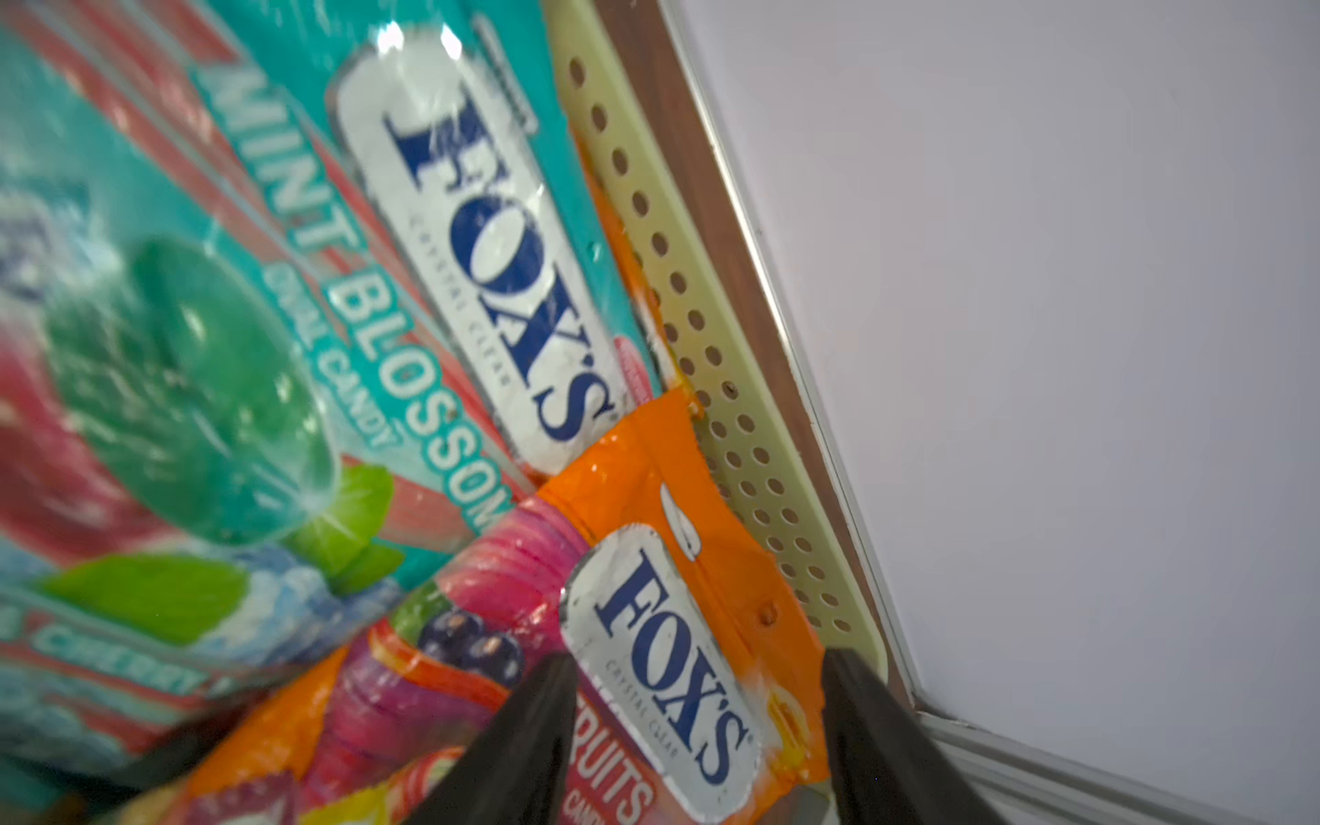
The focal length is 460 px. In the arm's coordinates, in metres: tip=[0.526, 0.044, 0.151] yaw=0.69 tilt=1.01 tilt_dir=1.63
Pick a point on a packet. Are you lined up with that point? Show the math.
Packet: at (621, 571)
Spot straight below the gripper: (568, 649)
Error right in the image ≈ 0.013 m
Error up in the image ≈ 0.019 m
Image right, in the arm's axes = (cos(yaw), sin(yaw)) = (cos(0.69), sin(0.69)) = (0.771, 0.637)
Image up, in the arm's axes = (-sin(yaw), cos(yaw)) = (-0.637, 0.771)
Move = error right × image right + error up × image up = 0.013 × (0.771, 0.637) + 0.019 × (-0.637, 0.771) = (-0.002, 0.023) m
Goal = tip + move = (0.526, 0.044) + (-0.002, 0.023) = (0.524, 0.067) m
Length of the move = √((-0.002)² + 0.023²) = 0.023 m
Lined up (within 0.02 m)? 0.023 ≥ 0.02, so no
